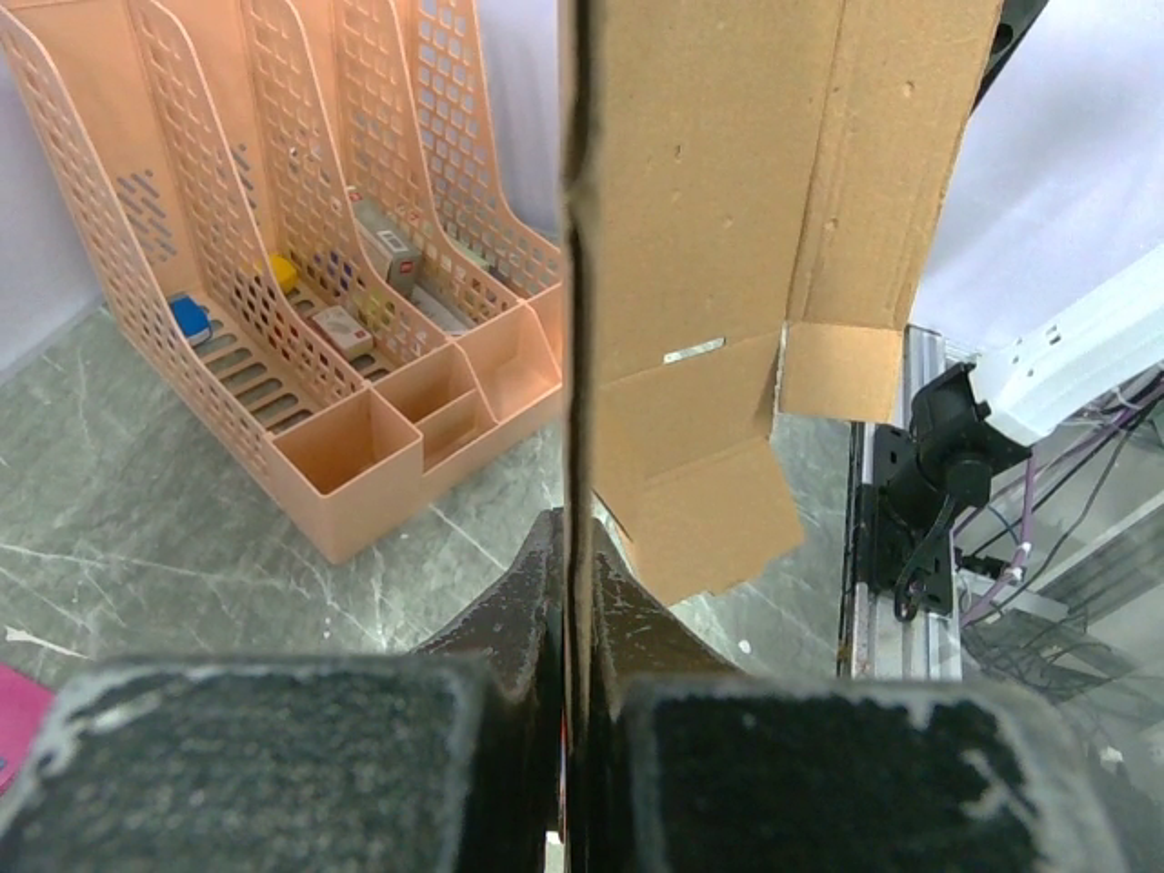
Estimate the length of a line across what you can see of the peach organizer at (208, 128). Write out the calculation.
Physical size ≈ 35.5 cm
Opposite edges: (110, 305), (492, 149)
Size in the image = √((492 − 110)² + (305 − 149)²) = 413 px
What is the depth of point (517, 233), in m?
0.68
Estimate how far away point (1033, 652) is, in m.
1.07
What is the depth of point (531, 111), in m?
0.79
